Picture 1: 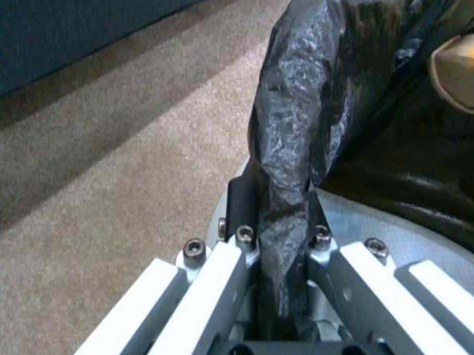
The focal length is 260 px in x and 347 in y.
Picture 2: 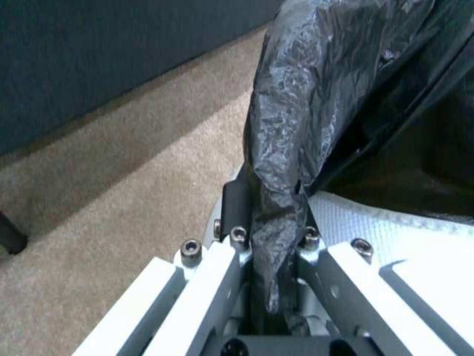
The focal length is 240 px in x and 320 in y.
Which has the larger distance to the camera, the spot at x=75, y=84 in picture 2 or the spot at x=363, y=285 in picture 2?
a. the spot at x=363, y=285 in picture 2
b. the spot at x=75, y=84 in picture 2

b

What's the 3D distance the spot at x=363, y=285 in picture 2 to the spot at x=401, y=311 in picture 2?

0.4 inches

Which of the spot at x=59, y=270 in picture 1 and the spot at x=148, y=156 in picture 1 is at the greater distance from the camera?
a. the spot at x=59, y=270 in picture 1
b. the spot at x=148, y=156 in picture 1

b

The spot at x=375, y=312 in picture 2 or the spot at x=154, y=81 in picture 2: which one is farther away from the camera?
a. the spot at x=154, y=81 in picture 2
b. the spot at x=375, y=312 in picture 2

a

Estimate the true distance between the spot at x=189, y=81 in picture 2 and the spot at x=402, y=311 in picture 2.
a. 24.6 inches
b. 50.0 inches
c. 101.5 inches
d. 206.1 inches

a

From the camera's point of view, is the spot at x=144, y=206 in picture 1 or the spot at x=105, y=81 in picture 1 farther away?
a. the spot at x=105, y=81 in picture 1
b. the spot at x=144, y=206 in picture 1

a

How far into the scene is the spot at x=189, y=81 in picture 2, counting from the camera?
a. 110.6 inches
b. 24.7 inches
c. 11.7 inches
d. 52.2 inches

b

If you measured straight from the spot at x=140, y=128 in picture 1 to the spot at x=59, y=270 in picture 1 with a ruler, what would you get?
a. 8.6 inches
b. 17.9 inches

a

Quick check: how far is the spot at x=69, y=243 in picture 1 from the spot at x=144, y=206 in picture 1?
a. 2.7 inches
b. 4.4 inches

b

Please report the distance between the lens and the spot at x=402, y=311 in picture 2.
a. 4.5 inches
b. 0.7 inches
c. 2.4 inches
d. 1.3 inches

c

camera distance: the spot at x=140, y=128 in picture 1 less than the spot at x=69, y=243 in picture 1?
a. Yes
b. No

b

